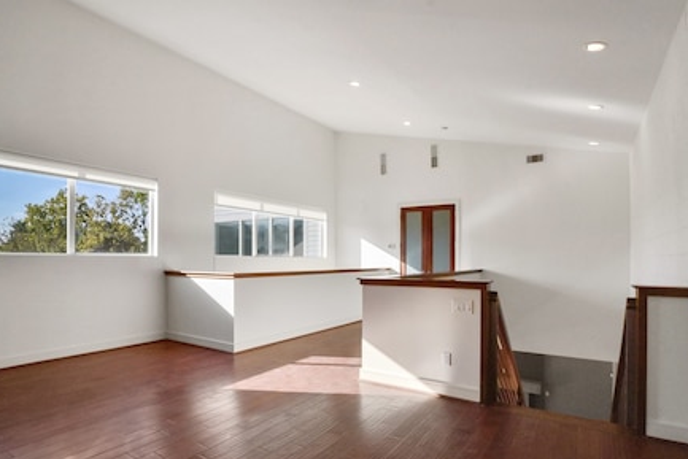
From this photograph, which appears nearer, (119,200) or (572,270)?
(119,200)

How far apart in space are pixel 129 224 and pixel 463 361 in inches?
167

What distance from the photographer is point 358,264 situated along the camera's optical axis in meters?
9.41

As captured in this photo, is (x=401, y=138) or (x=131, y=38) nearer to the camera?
(x=131, y=38)

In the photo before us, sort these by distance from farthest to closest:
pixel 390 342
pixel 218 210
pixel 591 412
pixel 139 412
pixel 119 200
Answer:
1. pixel 591 412
2. pixel 218 210
3. pixel 119 200
4. pixel 390 342
5. pixel 139 412

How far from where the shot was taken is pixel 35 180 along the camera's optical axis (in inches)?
173

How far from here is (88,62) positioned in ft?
15.8

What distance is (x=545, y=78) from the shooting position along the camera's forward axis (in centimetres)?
432

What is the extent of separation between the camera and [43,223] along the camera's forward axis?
14.5 feet

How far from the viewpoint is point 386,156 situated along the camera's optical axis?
9.24m

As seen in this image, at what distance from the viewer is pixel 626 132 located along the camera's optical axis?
19.8ft

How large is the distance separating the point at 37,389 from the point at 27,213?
6.41 ft

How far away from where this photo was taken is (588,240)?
24.5 ft

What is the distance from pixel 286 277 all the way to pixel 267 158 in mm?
2757

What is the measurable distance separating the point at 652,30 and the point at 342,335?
15.0ft

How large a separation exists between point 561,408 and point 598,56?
6.50 m

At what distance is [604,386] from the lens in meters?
7.58

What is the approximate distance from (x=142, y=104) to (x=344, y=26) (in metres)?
2.94

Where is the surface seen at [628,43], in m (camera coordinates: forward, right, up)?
(3.49, 2.03, 1.34)

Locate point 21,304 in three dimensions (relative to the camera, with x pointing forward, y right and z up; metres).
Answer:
(4.09, -3.33, -0.77)

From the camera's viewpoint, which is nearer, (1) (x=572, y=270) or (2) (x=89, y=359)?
(2) (x=89, y=359)

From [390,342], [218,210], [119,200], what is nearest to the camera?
[390,342]

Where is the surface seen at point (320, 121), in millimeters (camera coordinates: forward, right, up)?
(9071, -549, 2209)
